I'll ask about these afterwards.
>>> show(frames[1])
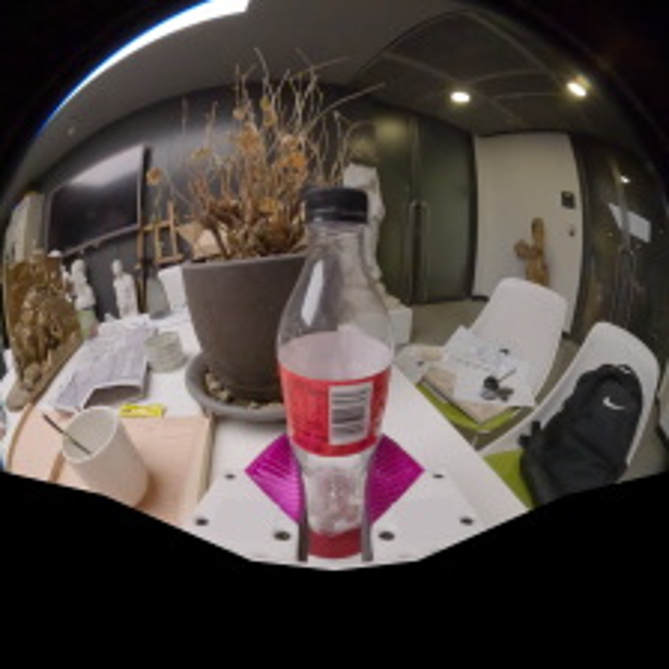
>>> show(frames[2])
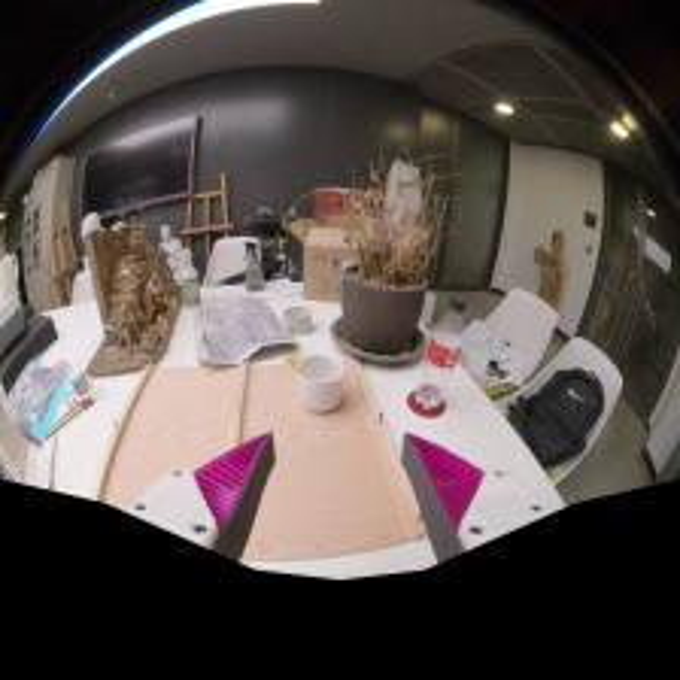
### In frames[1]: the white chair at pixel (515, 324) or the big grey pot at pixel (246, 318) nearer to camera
the big grey pot

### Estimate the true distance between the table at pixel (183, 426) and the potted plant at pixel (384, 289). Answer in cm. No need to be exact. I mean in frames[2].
51 centimetres

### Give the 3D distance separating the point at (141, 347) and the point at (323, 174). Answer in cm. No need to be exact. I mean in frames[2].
228 centimetres

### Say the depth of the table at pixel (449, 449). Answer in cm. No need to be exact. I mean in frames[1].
26 centimetres

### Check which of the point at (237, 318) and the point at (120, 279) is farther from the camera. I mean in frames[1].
the point at (120, 279)

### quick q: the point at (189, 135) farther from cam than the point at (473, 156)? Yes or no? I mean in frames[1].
no

